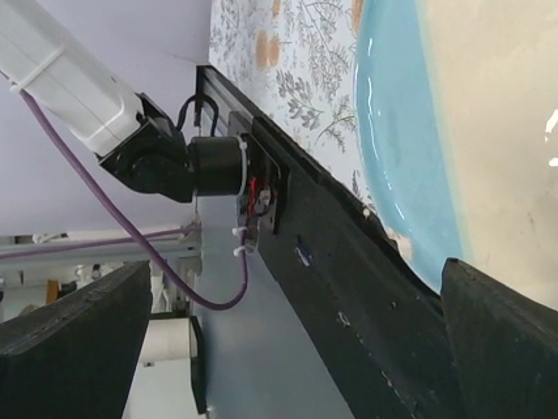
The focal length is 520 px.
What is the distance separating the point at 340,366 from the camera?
1.181 feet

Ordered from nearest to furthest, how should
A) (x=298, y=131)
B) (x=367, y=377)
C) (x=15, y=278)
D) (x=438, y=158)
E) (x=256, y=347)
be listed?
(x=438, y=158)
(x=367, y=377)
(x=298, y=131)
(x=256, y=347)
(x=15, y=278)

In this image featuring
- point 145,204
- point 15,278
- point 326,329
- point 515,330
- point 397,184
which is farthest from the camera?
point 15,278

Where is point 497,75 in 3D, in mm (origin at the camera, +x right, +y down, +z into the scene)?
(85, -52, 195)

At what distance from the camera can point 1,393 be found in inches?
2.99

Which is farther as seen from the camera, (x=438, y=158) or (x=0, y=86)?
(x=0, y=86)

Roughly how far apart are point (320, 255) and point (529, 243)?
0.21m

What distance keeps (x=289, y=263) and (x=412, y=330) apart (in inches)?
7.44

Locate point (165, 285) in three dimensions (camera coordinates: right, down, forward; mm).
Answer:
(-242, 162, 1108)

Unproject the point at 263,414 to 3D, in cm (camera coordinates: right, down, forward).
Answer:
(-1.7, 22.4, 56.1)

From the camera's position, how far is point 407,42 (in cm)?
25.2

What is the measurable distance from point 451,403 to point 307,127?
0.756ft

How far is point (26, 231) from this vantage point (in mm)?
824

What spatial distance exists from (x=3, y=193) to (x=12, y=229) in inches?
2.41

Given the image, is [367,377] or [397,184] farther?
[367,377]

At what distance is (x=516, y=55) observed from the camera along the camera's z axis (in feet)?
0.61

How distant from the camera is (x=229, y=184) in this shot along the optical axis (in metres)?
0.53

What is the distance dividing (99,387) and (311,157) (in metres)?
0.31

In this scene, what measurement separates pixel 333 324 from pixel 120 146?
24.8 centimetres

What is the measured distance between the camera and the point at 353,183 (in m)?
0.33

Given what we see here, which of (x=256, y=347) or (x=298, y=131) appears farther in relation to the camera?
(x=256, y=347)

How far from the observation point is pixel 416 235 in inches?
9.79

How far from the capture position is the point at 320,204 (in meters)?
0.39
